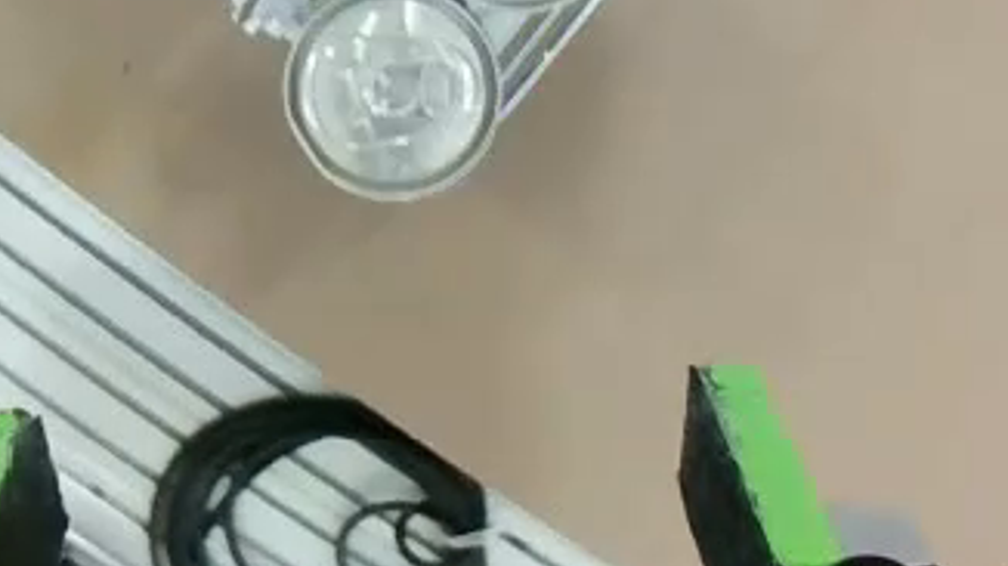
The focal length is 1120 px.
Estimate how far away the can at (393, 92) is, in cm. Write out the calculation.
Actual size ≈ 5.0 cm
Edge pixels: (286, 92), (499, 92)
Apparent size = 499 - 286 = 213 px
Distance = focal length × actual size / apparent size = 1120 × 5.0 / 213 = 26.3 cm
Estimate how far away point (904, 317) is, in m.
0.422
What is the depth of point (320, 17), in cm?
25.8
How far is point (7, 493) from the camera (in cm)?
11.6
